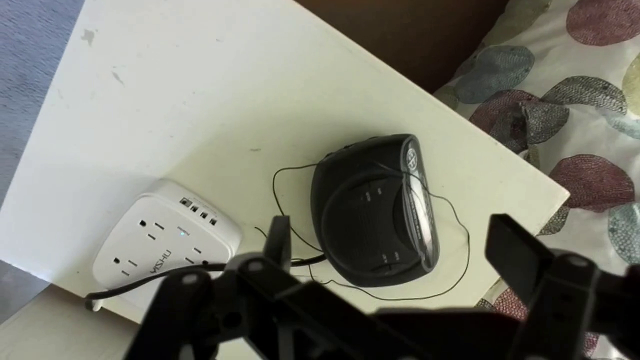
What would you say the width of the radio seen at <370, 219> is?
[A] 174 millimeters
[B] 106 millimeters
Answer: B
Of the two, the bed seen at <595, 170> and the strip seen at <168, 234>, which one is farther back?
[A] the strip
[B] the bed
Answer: B
